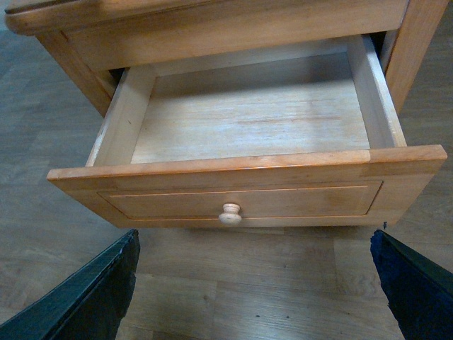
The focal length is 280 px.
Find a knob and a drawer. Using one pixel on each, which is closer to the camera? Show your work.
Knob: at (230, 213), depth ≈ 30.1 cm
Drawer: at (241, 164), depth ≈ 24.5 cm
Compare the depths: 24.5 < 30.1
Answer: drawer
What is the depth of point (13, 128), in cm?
103.5
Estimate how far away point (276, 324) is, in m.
0.529
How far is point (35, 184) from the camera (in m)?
0.862
